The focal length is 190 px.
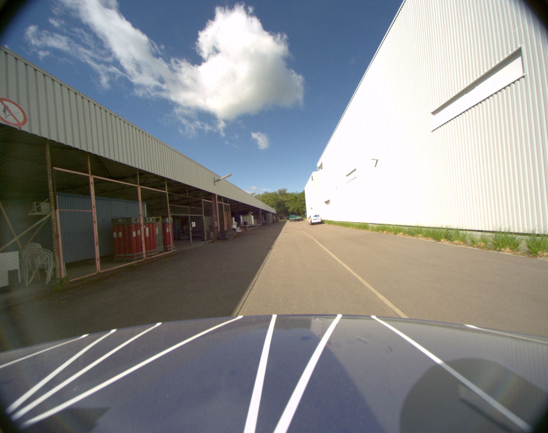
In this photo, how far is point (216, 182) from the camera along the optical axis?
1601cm

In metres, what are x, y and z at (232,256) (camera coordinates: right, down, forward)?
(-2.00, 1.76, 9.06)

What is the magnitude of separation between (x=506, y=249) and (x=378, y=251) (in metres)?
3.37

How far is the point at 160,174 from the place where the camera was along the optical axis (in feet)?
30.2

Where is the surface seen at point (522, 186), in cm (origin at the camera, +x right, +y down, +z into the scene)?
(879, -114, 684)

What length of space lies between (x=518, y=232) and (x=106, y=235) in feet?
54.0

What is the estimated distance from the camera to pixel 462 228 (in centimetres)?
934

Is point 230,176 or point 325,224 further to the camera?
point 325,224

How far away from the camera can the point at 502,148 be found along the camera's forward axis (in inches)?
289

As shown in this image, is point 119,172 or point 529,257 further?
point 119,172

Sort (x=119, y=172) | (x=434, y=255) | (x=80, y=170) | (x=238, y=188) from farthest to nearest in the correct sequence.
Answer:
(x=238, y=188) → (x=119, y=172) → (x=80, y=170) → (x=434, y=255)

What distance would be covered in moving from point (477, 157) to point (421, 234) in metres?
4.00

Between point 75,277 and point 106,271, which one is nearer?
point 75,277

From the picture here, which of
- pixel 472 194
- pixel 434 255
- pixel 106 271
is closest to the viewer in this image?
pixel 434 255

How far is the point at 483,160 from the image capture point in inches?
319

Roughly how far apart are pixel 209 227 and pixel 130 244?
29.2 feet

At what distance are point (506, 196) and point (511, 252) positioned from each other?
3594 mm

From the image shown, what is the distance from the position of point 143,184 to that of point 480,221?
21.0m

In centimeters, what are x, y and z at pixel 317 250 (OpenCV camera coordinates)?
(213, 157, 968)

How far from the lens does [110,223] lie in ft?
26.3

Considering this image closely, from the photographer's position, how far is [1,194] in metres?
12.6

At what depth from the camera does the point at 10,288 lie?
4.74 m

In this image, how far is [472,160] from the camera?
8579 millimetres
